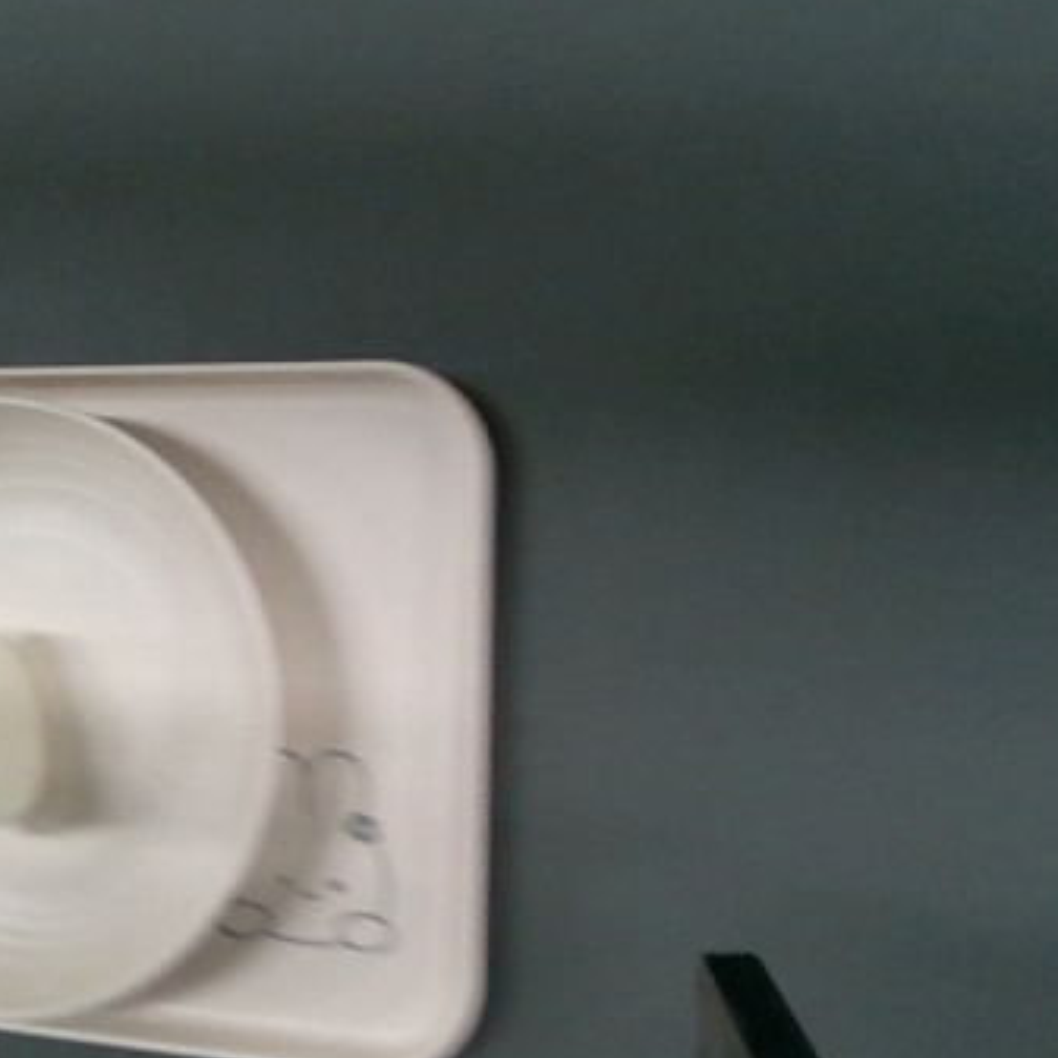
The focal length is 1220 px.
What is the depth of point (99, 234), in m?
0.404
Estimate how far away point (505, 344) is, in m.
0.372
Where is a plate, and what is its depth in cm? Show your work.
Position in the image: (20, 517)
Endpoints: (9, 401), (9, 1012)
Span in pixels = 1012 - 401 = 611 px
Actual span ~ 20.8 cm
Distance from the camera = focal length * actual span / span in pixels = 1220 * 20.8 / 611 = 41.5 cm
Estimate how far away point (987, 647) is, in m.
0.340
